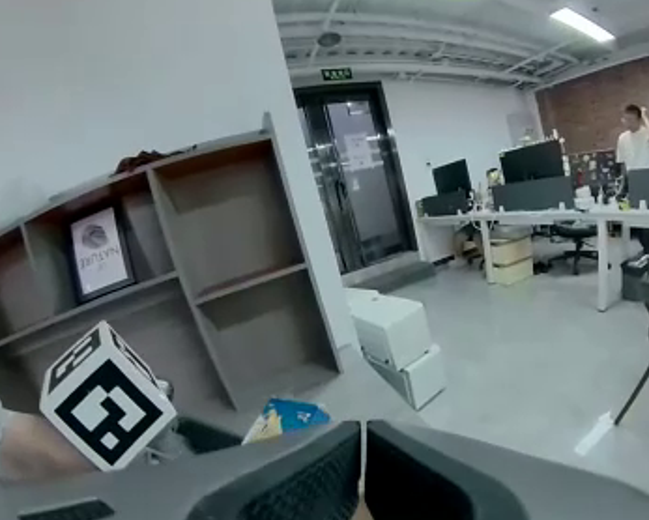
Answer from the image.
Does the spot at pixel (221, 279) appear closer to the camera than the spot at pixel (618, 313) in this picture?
yes
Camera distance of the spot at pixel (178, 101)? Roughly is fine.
638 millimeters
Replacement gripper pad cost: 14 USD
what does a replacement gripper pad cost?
A replacement gripper pad costs 14 USD.
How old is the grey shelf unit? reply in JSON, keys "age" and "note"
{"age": null, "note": "Can't tell the shelf's age from a photo"}
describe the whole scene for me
It's an indoor office seen through a wide-angle camera, with dark gripper fingers at the bottom edge. A grey shelf with a framed sign is on the left, near a cube covered in black and white markers. Further back there are white boxes on the floor, a dark-framed glass door, and desks with monitors where a person in white is at the far right.
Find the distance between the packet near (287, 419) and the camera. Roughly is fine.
274 millimeters
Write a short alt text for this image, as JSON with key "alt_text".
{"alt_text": "Wide-angle gripper view of an office with a grey shelf, white boxes, a glass door and desks with monitors"}
